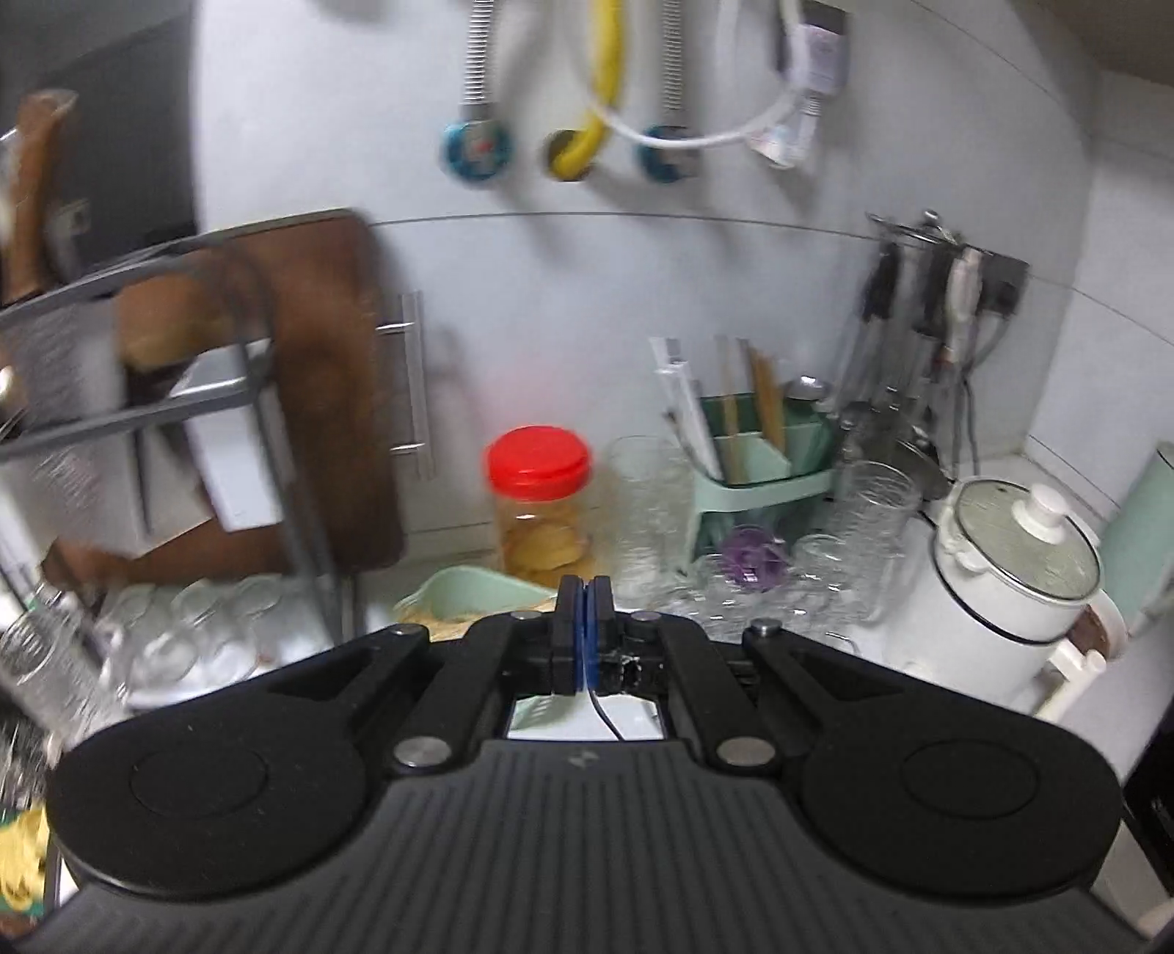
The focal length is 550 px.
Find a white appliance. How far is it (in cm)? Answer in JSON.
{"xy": [1009, 574], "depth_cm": 33.5}
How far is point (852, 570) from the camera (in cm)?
44.5
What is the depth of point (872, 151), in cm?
48.4
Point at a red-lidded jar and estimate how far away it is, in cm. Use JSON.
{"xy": [536, 468], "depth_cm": 46.7}
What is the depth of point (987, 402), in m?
0.77
